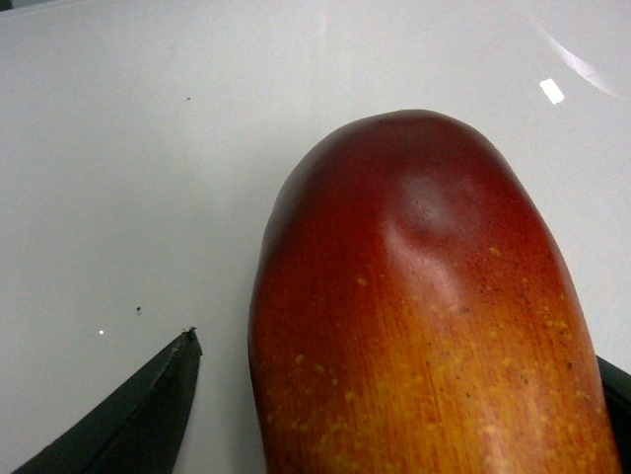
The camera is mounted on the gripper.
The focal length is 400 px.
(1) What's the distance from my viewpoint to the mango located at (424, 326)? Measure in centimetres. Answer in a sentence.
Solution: Relative to the camera, the mango located at (424, 326) sits at a depth of 6.1 centimetres.
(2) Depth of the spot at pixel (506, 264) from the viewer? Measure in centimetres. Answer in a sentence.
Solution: The z-distance from the camera to the spot at pixel (506, 264) is 6.6 centimetres.
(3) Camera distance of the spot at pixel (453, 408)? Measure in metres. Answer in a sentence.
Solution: The camera sees the spot at pixel (453, 408) at a depth of 0.057 metres.
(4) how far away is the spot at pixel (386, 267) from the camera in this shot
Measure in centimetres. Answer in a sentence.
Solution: The distance between the lens and the spot at pixel (386, 267) is 6.4 centimetres.
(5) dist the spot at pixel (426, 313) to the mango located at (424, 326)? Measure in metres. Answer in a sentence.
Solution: The distance separating the spot at pixel (426, 313) and the mango located at (424, 326) is roughly 0.002 metres.
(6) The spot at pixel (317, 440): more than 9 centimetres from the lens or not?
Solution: no
